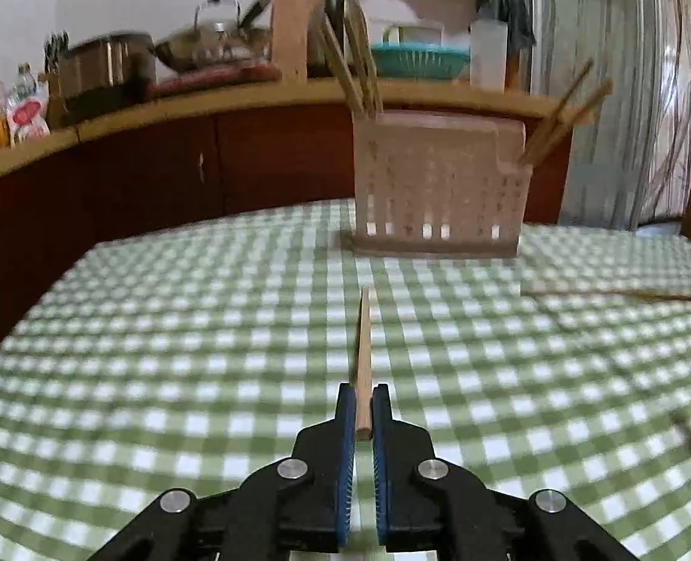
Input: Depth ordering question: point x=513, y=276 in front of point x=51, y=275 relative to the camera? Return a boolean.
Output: true
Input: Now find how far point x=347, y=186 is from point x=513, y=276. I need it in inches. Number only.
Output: 17.7
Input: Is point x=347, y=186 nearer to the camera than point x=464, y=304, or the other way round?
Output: point x=464, y=304
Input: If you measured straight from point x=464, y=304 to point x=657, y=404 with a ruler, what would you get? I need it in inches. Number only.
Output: 7.4
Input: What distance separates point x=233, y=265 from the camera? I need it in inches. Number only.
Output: 15.5
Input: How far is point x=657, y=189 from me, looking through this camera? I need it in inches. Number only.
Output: 59.0
